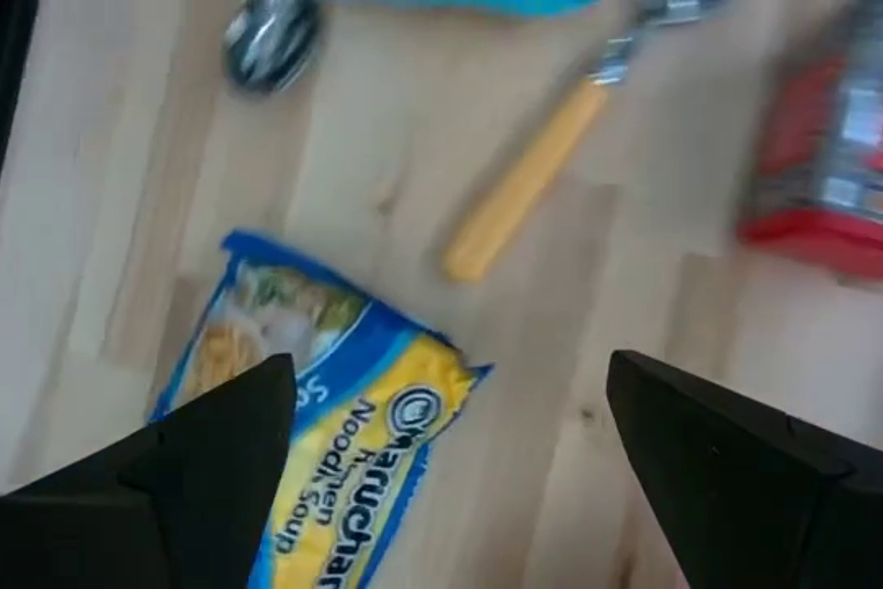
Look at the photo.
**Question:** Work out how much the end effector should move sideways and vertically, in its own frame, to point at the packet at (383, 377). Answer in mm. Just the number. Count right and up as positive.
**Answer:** (-23, -43)

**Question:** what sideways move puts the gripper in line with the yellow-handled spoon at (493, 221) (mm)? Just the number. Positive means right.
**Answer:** 20

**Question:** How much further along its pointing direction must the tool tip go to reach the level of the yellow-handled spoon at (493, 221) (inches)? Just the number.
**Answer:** 5

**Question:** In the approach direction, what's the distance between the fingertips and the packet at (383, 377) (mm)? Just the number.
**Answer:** 77

